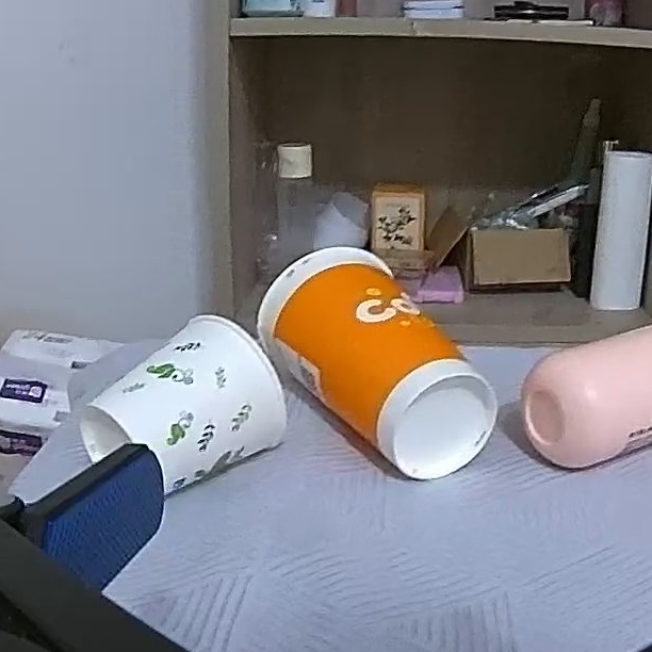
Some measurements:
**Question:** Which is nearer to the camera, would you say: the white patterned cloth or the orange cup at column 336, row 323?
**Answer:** the white patterned cloth

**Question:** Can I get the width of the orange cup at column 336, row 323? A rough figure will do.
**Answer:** 7 cm

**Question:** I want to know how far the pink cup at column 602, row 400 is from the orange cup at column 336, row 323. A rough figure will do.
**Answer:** 14 cm

